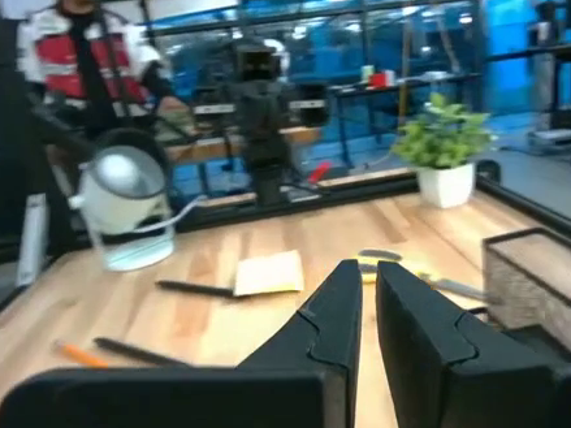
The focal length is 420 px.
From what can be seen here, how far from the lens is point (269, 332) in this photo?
1.411 feet

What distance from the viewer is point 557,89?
3959mm

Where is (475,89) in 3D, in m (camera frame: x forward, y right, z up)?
(4.701, 2.222, 1.464)

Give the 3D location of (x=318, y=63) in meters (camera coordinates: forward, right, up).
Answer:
(4.947, 0.393, 1.778)

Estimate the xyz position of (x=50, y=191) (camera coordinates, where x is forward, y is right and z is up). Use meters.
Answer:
(0.725, -0.375, 0.036)

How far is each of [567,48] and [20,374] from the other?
4.48m

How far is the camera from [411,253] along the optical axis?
539 mm

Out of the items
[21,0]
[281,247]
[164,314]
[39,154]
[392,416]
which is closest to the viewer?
[392,416]

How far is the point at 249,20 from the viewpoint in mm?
4907

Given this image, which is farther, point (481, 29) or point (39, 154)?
point (481, 29)

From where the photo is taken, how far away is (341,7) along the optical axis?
4.72 m

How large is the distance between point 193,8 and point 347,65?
5.903 feet

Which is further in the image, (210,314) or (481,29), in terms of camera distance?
(481,29)

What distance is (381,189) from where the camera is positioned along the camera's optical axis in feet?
2.52

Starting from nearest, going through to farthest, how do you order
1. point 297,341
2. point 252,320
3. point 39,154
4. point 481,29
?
point 297,341, point 252,320, point 39,154, point 481,29

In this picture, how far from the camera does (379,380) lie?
337 millimetres

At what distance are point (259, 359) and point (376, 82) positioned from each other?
15.066ft

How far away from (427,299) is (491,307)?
291mm

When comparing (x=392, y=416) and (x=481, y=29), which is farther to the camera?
(x=481, y=29)

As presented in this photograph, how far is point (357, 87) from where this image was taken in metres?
4.33

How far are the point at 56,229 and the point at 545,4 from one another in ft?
15.39

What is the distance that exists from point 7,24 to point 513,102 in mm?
5145

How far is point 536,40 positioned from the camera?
13.084ft
